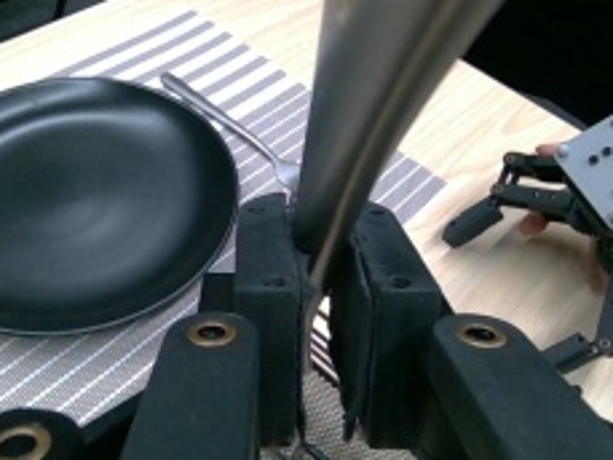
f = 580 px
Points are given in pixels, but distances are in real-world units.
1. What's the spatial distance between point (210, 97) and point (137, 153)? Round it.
9 centimeters.
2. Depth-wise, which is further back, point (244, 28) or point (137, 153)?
Point (244, 28).
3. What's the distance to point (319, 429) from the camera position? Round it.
31 centimeters.
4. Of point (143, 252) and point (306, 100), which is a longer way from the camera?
Point (306, 100).
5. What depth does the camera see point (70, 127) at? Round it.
40 centimeters.
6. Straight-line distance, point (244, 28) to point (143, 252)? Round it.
26 centimeters.
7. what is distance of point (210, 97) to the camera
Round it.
46 centimeters.
